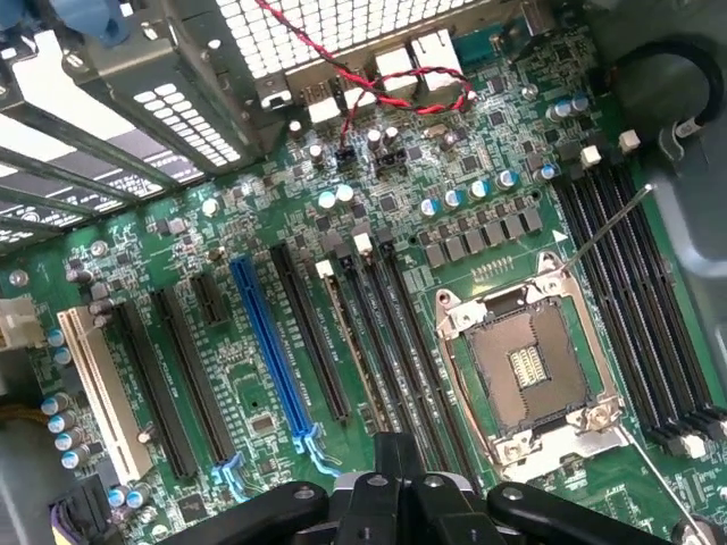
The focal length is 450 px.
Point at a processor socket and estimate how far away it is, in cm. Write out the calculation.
Location: (534, 375)
Opposite edges: (500, 290), (563, 464)
Apparent size = √((563 - 500)² + (464 - 290)²) = 185 px
Real size ≈ 9.3 cm
Depth = focal length · real size / apparent size = 450 · 9.3 / 185 = 22.6 cm
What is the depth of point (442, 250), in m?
0.225
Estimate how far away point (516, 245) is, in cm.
22.7
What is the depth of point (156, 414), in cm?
21.4
